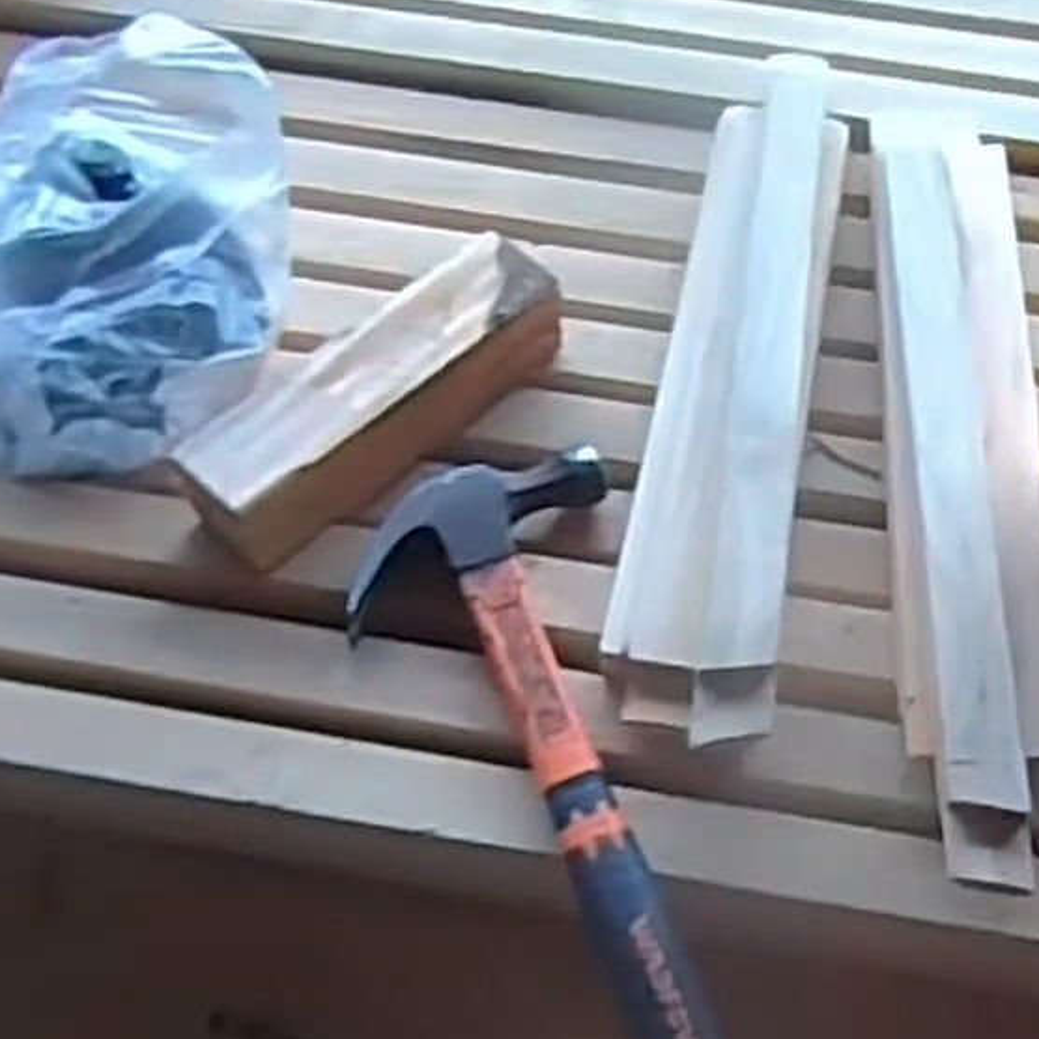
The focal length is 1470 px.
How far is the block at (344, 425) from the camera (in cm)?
67.8
